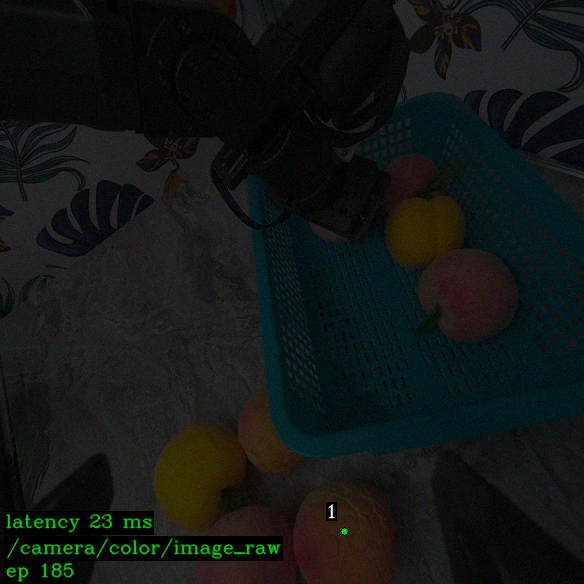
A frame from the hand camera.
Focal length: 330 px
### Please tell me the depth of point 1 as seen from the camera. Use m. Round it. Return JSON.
{"answer_m": 0.22}

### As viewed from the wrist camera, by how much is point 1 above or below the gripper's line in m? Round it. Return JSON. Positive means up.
{"up_m": -0.14}

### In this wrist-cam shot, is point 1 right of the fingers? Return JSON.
{"answer": true}

